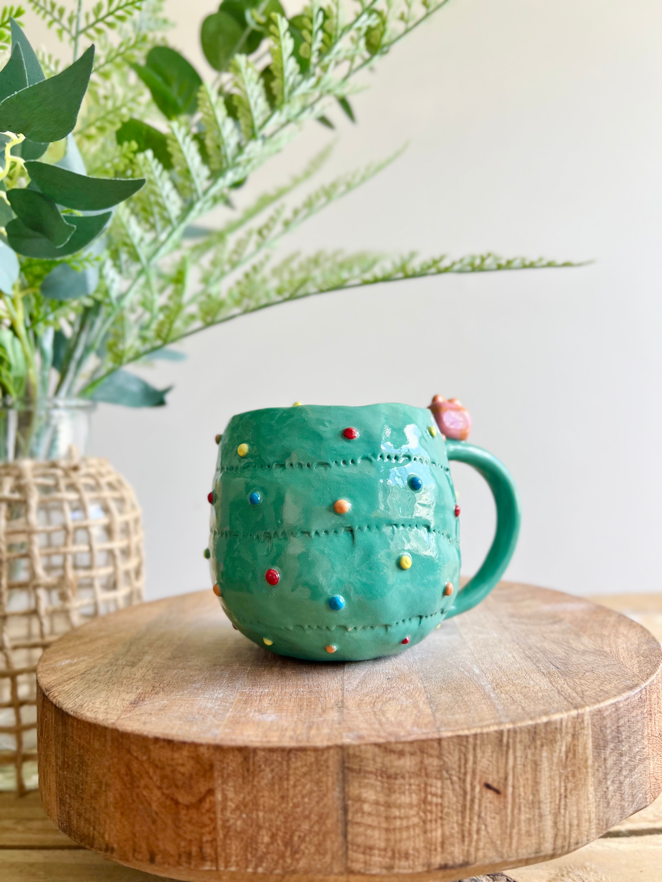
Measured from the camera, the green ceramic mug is 40 cm away.
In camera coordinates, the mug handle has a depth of 48 cm.
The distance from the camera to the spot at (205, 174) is 53 cm.
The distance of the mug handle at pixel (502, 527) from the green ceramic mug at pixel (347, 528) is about 11 cm.
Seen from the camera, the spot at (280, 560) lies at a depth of 40 cm.
